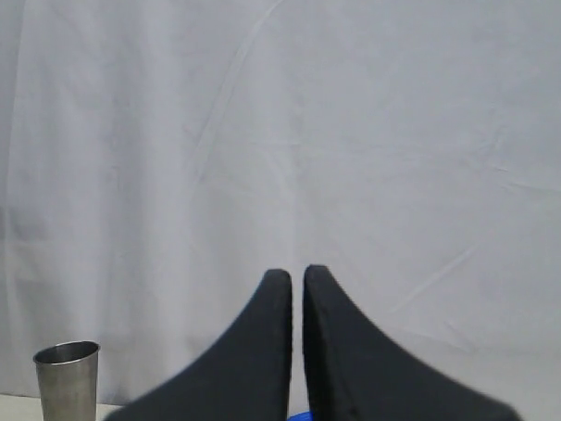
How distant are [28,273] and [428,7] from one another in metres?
0.845

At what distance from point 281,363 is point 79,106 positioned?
88.1cm

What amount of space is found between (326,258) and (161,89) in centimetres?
41.1

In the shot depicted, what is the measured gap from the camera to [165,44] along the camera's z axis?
0.792 meters

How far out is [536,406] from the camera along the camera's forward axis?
666mm

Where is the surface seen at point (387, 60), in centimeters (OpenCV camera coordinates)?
(16.3, -22.8, 69.2)

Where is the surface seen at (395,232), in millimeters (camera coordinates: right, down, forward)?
(177, 33, 705)

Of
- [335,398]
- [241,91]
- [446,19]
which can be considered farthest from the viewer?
[241,91]

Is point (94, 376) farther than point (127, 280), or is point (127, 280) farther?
point (127, 280)

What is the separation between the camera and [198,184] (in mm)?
796

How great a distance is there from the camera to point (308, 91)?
0.733 meters

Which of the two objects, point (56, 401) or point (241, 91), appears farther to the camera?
point (241, 91)

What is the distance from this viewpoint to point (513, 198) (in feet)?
2.133

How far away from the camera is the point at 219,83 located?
0.773 metres

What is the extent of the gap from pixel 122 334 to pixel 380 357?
858 mm

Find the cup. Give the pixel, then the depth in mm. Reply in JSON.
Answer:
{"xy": [68, 384], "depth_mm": 666}

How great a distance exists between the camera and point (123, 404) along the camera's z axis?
86.1 centimetres

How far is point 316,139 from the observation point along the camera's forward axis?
734 millimetres
